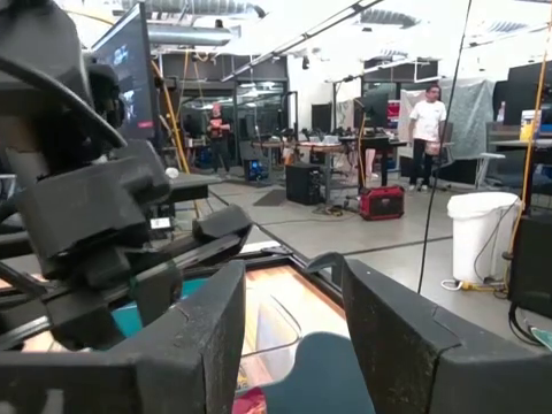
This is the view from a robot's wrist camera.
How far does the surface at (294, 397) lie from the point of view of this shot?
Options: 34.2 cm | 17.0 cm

34.2 cm

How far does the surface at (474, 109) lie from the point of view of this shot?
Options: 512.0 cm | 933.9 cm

512.0 cm

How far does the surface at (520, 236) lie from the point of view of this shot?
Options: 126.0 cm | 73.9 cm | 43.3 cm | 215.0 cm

215.0 cm

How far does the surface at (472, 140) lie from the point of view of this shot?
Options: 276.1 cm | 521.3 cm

521.3 cm

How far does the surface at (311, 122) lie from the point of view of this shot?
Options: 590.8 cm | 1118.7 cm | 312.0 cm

590.8 cm

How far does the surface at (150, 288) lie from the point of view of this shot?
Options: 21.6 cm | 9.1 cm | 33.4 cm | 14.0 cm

21.6 cm

